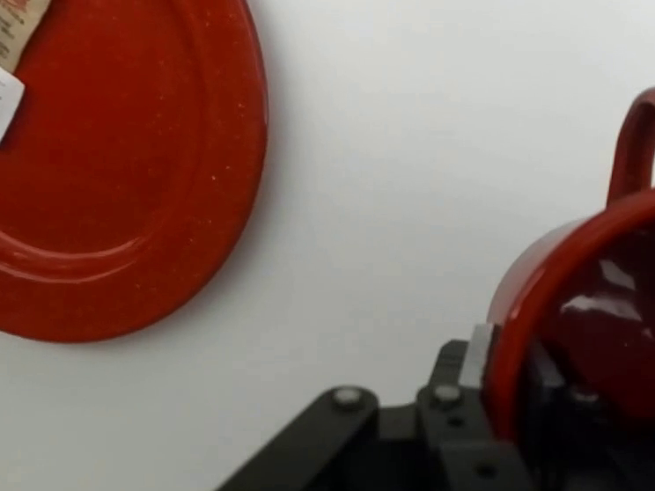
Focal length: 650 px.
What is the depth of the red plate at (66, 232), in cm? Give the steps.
Physical size ≈ 16.3 cm
Opposite edges: (27, 47), (126, 333)
Size in the image = √((126 − 27)² + (333 − 47)²) = 303 px
Depth = focal length × physical size / size in the image = 650 × 16.3 / 303 = 35.0 cm
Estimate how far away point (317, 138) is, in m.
0.333
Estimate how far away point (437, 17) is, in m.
0.307
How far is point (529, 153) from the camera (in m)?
0.316
